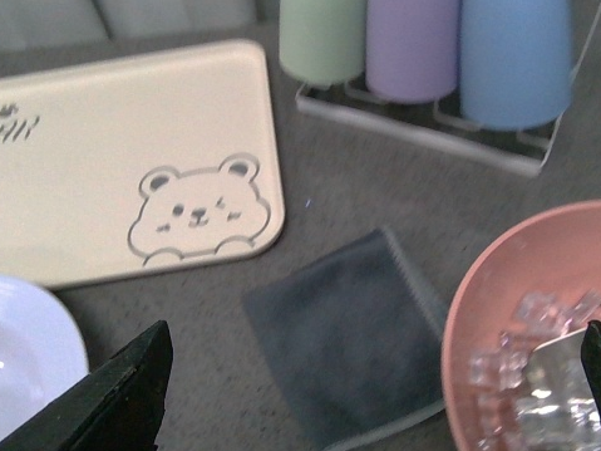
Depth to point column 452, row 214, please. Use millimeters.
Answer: 388 mm
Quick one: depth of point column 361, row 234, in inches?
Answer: 15.3 in
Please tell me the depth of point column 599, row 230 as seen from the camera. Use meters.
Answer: 0.272 m
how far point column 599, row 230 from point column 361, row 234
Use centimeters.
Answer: 16.7 cm
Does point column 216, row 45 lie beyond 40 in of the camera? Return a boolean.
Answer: false
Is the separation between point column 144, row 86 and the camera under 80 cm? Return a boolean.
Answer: true
